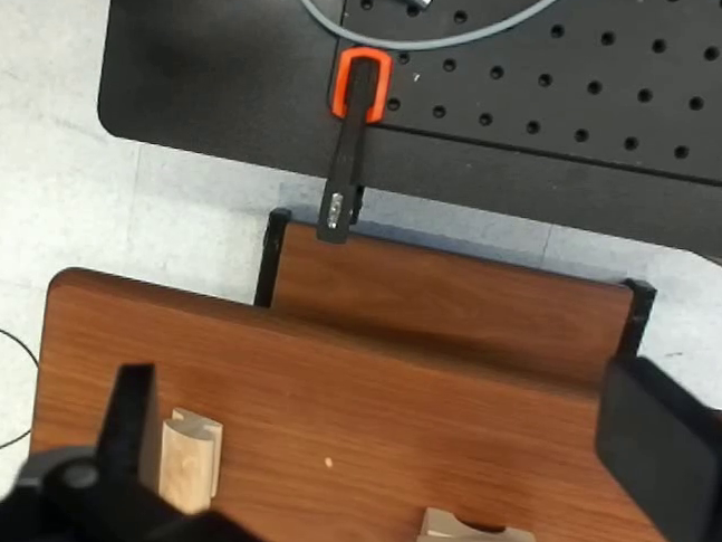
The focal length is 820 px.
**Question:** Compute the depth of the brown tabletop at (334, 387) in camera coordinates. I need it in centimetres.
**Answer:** ~48.6 centimetres.

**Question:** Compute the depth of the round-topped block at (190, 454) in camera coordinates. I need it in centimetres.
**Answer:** ~46.9 centimetres.

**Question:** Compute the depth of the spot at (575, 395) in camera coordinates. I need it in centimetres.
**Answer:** ~47.9 centimetres.

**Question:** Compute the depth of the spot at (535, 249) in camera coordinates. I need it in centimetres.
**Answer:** ~123.3 centimetres.

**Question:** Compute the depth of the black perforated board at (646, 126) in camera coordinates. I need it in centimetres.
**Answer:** ~47.1 centimetres.

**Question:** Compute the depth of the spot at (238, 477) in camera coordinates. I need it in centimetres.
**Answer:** ~50.1 centimetres.

